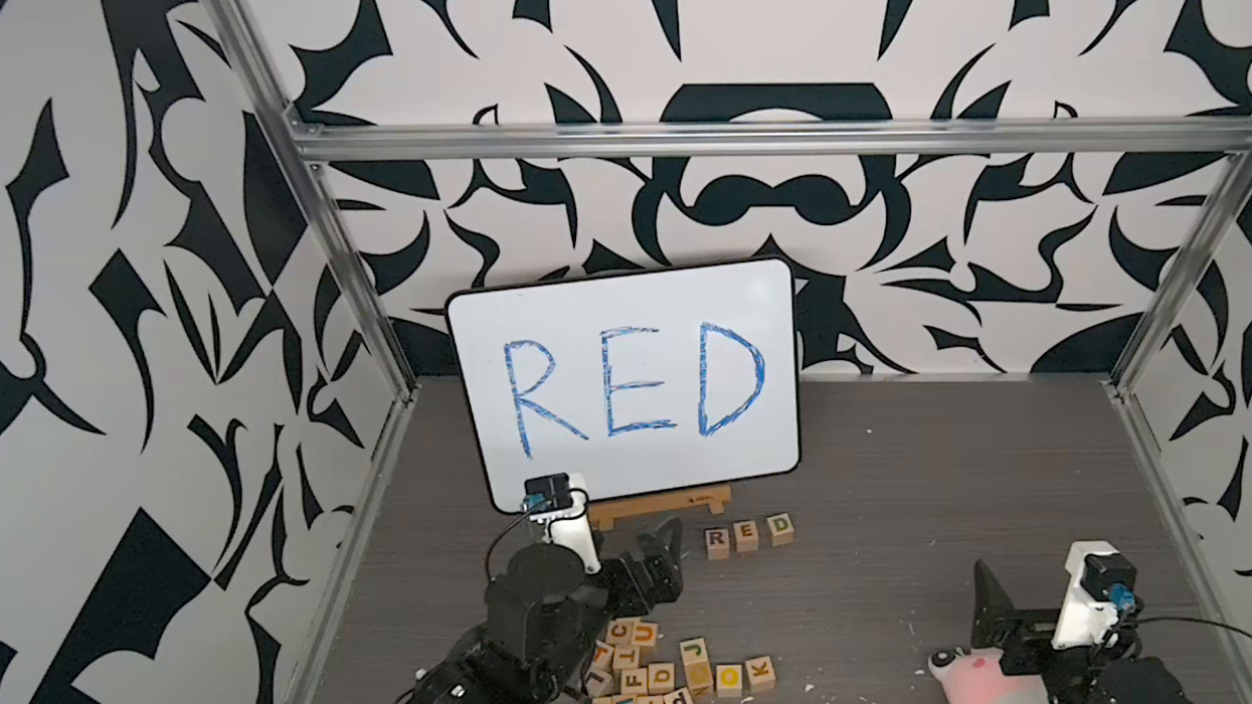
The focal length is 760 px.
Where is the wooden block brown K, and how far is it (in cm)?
(761, 674), 89.1 cm
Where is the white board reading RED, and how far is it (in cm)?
(607, 388), 95.3 cm
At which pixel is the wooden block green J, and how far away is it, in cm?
(693, 652), 90.6 cm
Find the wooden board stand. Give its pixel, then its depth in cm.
(716, 500), 103.7 cm
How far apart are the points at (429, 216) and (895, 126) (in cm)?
63.3
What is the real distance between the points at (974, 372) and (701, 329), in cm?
54.4
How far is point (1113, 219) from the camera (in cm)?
106.2
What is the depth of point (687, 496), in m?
1.020
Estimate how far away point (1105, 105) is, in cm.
93.9
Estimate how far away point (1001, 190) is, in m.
1.024
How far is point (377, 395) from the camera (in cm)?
124.6
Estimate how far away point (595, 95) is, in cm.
92.0
